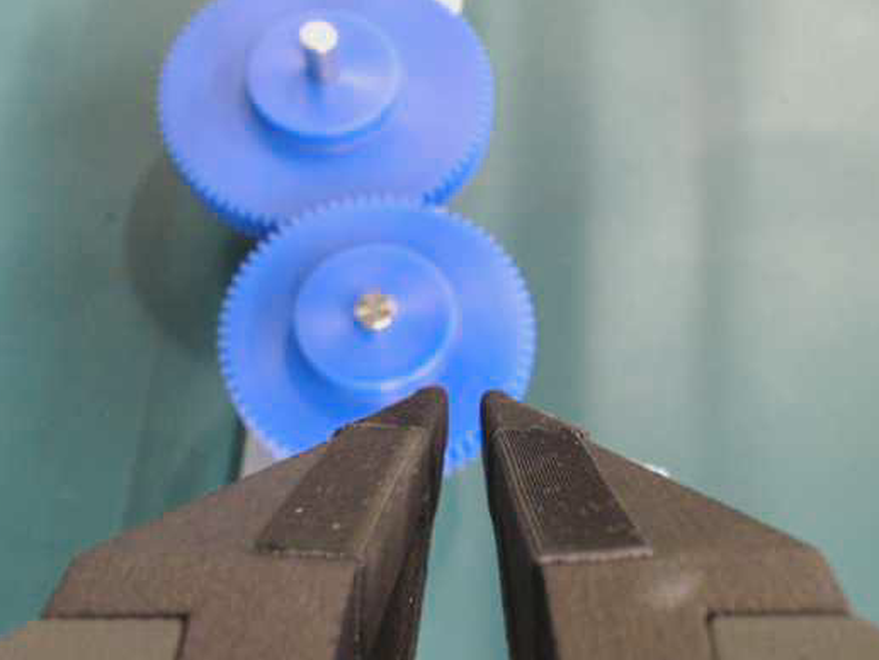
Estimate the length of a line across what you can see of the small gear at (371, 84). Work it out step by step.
Real span: about 12.0 cm
Endpoints: (160, 121), (488, 64)
Span in pixels = sqrt((488 - 160)^2 + (121 - 64)^2) = 333 px
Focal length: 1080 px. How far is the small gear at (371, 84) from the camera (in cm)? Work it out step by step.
Depth = focal length * real span / span in pixels = 1080 * 12.0 / 333 = 38.9 cm
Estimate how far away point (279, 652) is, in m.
0.088
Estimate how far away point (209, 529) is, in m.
0.103
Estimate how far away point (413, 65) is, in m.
0.393
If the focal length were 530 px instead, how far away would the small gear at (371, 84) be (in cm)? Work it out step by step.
Depth = focal length * real span / span in pixels = 530 * 12.0 / 333 = 19.1 cm
